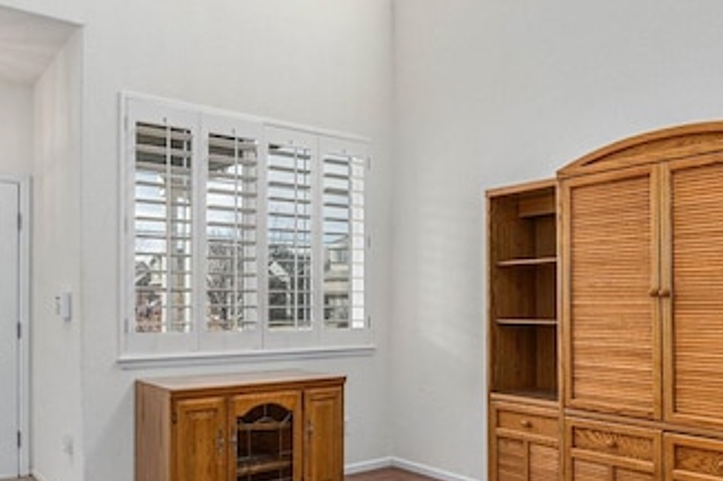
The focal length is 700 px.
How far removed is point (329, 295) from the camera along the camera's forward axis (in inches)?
199

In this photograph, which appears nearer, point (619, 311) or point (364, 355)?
point (619, 311)

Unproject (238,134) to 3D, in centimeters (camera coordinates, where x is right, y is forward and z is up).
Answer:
(-80, 466, 68)

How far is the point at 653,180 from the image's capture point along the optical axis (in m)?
3.14

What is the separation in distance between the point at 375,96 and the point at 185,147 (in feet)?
5.42

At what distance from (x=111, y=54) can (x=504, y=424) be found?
3135 millimetres

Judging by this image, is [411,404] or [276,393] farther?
[411,404]

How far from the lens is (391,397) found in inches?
211

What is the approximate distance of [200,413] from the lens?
378 centimetres

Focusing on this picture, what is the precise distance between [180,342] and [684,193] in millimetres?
2946

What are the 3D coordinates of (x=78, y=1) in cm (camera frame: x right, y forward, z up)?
(-161, 412, 135)

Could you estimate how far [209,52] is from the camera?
4.61 m

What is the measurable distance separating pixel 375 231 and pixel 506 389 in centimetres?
174

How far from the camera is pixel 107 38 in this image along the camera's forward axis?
13.8ft

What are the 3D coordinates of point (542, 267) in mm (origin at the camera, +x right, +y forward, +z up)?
(1114, 4335, -172)

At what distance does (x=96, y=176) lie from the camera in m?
4.12

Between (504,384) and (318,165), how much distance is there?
6.67 ft

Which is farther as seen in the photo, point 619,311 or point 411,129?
point 411,129

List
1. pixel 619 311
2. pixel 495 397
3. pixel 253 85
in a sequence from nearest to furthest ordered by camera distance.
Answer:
pixel 619 311, pixel 495 397, pixel 253 85

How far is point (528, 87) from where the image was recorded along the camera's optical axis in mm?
4504

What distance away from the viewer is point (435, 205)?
200 inches

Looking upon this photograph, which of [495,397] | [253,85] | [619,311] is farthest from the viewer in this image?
[253,85]

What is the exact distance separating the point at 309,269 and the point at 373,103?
1.41 meters
